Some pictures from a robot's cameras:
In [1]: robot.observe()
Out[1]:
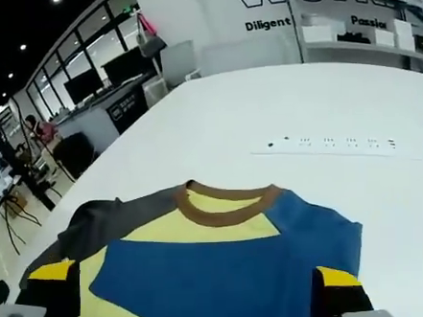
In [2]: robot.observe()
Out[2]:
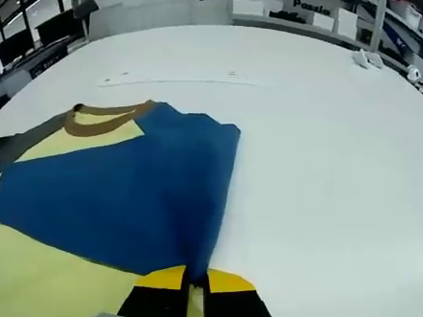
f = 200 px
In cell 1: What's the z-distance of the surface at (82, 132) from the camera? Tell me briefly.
The surface at (82, 132) sits 1.99 m from the camera.
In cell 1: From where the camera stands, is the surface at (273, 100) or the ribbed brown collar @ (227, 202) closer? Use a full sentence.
The surface at (273, 100) and the ribbed brown collar @ (227, 202) differ in depth, and the closer of them is the ribbed brown collar @ (227, 202).
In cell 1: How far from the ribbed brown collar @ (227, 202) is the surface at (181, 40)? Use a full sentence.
From the surface at (181, 40) to the ribbed brown collar @ (227, 202) it is 2.37 m.
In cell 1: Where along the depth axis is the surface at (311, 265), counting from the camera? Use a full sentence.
In camera coordinates, the surface at (311, 265) has a depth of 0.16 m.
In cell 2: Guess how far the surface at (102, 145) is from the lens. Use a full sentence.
The distance from the camera to the surface at (102, 145) is 0.19 m.
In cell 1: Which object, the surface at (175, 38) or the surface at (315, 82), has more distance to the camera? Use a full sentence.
Out of the surface at (175, 38) and the surface at (315, 82), the one further from the camera is the surface at (175, 38).
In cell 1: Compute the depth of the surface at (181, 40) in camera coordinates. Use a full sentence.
The distance between the lens and the surface at (181, 40) is 2.09 m.
